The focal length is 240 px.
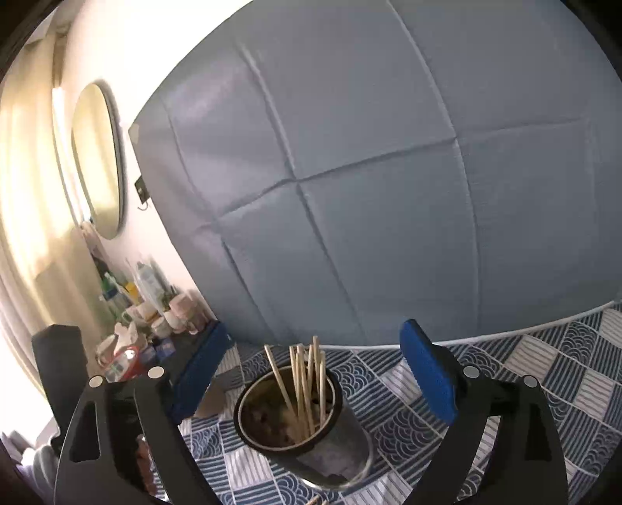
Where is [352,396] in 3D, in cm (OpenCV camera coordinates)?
(6.7, 22.1, 33.4)

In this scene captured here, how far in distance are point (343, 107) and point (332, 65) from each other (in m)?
0.058

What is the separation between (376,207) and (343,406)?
0.732 feet

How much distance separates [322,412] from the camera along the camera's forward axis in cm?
18.6

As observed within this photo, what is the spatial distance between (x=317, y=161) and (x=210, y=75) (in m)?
0.235

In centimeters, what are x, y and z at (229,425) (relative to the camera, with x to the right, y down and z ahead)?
(-14.8, 30.5, 34.1)

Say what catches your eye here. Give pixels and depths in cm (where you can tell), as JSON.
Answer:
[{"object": "chopsticks", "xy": [303, 385], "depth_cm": 21.3}, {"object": "oval mirror", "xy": [97, 159]}, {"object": "cup", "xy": [334, 455], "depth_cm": 16.2}, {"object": "dark side shelf", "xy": [186, 344]}]

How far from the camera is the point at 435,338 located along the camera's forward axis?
1.135 ft

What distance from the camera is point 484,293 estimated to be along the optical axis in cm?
27.2

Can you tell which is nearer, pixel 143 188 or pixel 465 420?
pixel 465 420

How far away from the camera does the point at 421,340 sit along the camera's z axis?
90 mm

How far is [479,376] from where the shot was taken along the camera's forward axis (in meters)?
0.061

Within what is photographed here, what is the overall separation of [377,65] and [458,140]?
0.407 feet

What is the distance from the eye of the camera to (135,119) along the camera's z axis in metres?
0.368

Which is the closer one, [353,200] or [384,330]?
[353,200]

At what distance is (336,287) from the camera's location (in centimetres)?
36.9

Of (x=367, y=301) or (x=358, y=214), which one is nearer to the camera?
(x=358, y=214)

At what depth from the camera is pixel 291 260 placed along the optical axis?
377 millimetres
